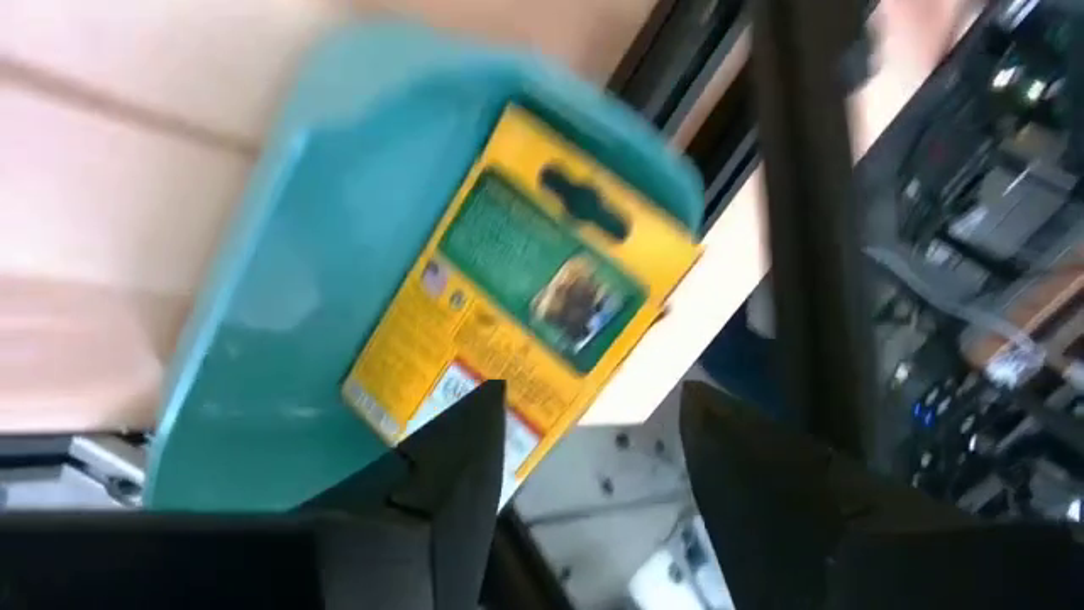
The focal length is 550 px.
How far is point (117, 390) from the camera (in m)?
0.162
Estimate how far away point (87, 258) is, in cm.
13.5
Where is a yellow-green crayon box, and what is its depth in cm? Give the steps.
Location: (544, 277)
Opposite edges: (422, 253), (609, 376)
Span in pixels = sqrt((609 - 422)^2 + (376 - 253)^2) = 224 px
Real span: about 7.2 cm
Depth = focal length * real span / span in pixels = 550 * 7.2 / 224 = 17.7 cm
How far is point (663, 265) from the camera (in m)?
0.151
